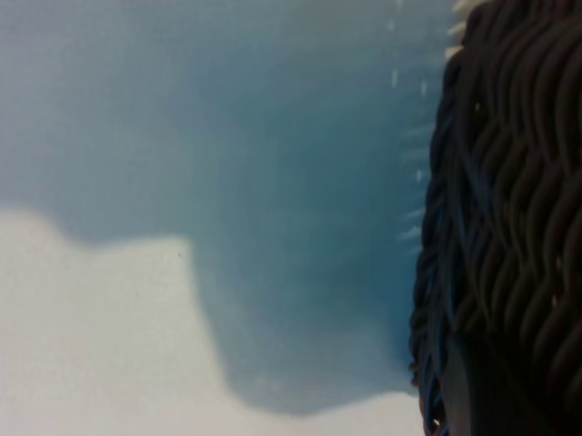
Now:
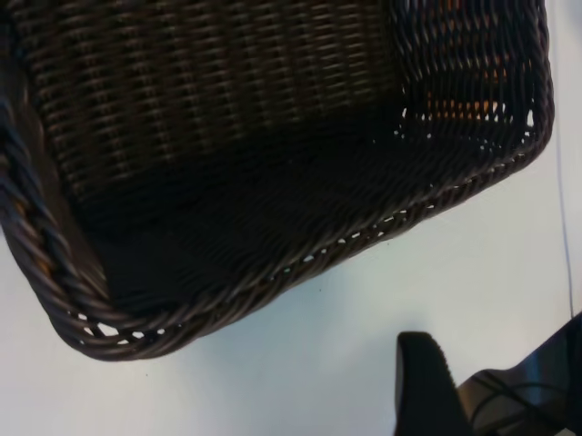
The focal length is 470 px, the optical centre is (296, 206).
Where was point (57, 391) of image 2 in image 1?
out of view
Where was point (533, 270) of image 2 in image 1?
out of view
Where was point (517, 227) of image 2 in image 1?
out of view
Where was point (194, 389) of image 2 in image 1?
out of view
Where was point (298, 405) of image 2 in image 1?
out of view
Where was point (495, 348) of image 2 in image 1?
out of view
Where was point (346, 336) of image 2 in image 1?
out of view
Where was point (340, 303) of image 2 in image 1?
out of view
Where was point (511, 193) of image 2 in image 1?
out of view
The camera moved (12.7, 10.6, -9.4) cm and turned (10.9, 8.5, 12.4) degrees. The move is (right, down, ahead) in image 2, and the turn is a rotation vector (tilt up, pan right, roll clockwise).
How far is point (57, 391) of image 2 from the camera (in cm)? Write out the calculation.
Same point in image 1: out of view, so can't triangulate
Depth by eye ≈ 18.5 cm
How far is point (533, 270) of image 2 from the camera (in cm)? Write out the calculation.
Same point in image 1: out of view, so can't triangulate
Depth by eye ≈ 38.9 cm
